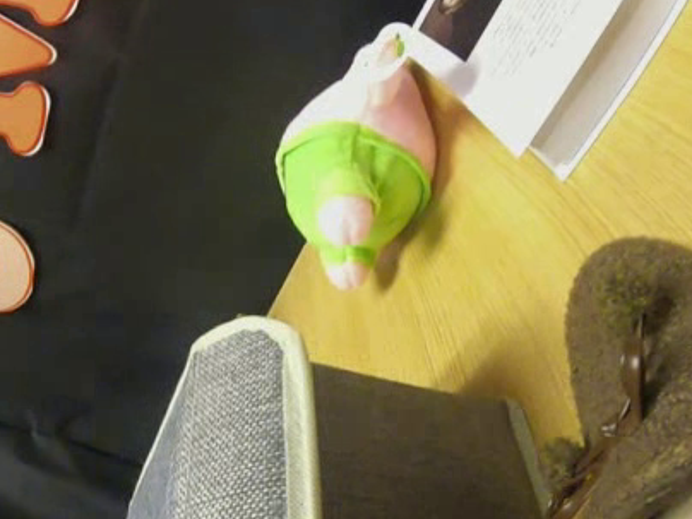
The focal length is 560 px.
what is distance of the point at (x=204, y=312) to the camera
I need it in inches. No need to be exact. Leave out the unit. 34
please estimate depth for the point at (x=81, y=182)
I need it in inches. No need to be exact. Leave out the unit. 28
What's the camera's distance to the point at (x=204, y=309)? I need it in inches. No need to be exact. Leave out the unit. 34
Estimate how far from the lens the point at (x=247, y=225) is. I need it in inches. No need to be exact. Leave out the unit. 31
distance camera the point at (x=40, y=514)
I need it in inches. No need to be exact. Leave out the unit. 34
Would you say the point at (x=261, y=264) lies more than 50 inches from where the camera is? no
Where along the depth axis is the point at (x=28, y=113), counting from the camera? I need it in inches. No need to be exact. Leave out the unit. 25
